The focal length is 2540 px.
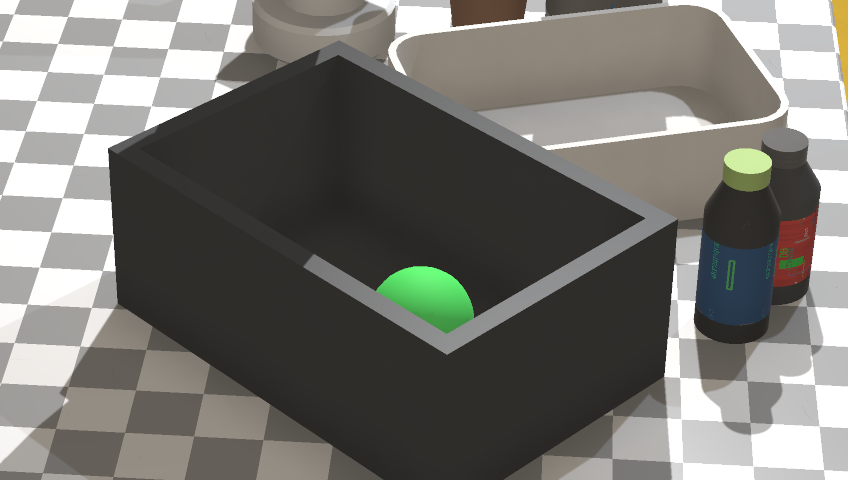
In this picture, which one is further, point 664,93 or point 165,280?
point 664,93

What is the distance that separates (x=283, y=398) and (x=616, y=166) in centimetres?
30.3

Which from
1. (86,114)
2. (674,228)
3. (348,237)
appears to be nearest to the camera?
(674,228)

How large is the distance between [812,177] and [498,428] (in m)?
0.30

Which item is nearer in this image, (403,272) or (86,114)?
(403,272)

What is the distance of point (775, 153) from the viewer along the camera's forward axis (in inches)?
63.97

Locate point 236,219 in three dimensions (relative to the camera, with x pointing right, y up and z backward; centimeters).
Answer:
(-11.3, 1.2, -153.3)

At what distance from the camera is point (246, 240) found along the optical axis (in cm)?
152.5

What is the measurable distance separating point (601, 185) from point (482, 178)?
10.0 centimetres

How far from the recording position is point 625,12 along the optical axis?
1.86 meters

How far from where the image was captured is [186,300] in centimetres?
160.1

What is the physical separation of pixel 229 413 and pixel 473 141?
23.7cm

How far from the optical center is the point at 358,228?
1737 millimetres

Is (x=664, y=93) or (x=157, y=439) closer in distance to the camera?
(x=157, y=439)

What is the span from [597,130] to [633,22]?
0.09m

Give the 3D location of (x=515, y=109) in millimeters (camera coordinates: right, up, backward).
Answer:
(67, 96, -1871)

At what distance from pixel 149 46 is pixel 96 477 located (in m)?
0.52

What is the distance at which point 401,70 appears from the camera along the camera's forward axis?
177.9 centimetres

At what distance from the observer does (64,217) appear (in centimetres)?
174.7

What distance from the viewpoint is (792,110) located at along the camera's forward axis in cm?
188.2

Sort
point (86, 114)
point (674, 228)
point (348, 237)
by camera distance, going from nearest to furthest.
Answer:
point (674, 228), point (348, 237), point (86, 114)

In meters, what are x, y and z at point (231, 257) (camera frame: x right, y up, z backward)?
(-0.117, -0.011, -1.544)

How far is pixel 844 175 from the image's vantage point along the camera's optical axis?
1809 mm
